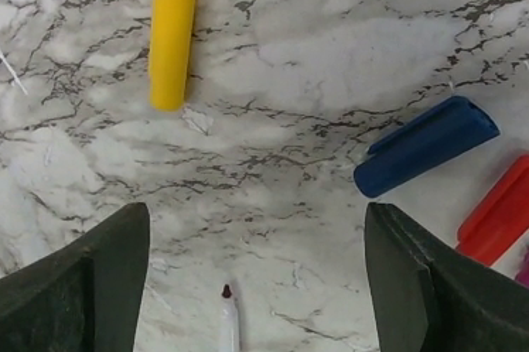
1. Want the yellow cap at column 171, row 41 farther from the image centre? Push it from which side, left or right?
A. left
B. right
B
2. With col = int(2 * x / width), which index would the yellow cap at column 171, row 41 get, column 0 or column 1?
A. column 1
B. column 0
B
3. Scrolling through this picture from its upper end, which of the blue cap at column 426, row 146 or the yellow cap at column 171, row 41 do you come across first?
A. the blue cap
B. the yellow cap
B
